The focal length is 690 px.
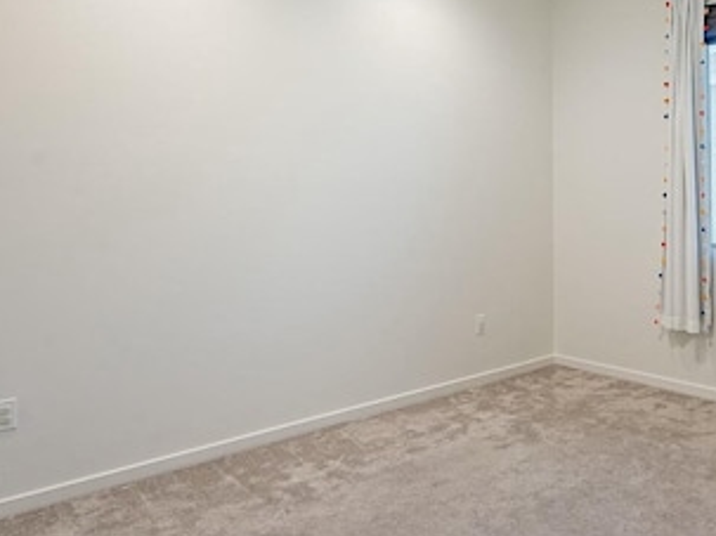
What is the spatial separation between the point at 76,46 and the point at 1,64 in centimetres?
28

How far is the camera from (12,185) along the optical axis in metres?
3.02

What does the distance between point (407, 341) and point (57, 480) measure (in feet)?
5.78

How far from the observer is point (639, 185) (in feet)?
13.4

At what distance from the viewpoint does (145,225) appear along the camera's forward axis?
3293 mm

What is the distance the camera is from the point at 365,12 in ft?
12.4

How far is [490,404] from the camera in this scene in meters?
4.02

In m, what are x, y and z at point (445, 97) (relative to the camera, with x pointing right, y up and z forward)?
(0.54, 1.04, 4.11)

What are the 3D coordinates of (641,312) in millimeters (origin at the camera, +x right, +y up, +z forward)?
(1806, -295, 4161)

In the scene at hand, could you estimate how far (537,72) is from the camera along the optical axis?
14.9 feet

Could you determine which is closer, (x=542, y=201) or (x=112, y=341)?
(x=112, y=341)

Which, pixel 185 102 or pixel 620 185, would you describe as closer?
pixel 185 102

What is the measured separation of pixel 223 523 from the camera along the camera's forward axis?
2845 millimetres

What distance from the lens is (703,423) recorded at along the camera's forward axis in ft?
11.3

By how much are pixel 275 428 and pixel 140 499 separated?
2.36 feet

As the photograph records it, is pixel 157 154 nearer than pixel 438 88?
Yes

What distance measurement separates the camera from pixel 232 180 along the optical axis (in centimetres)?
347

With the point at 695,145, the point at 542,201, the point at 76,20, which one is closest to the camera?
the point at 76,20

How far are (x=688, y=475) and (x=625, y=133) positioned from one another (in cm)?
222

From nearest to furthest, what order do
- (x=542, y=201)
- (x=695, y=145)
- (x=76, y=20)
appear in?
1. (x=76, y=20)
2. (x=695, y=145)
3. (x=542, y=201)

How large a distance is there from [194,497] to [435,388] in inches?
62.0

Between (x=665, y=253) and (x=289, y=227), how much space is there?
2171mm

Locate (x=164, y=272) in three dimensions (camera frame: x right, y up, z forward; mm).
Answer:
(-820, -2, 3354)
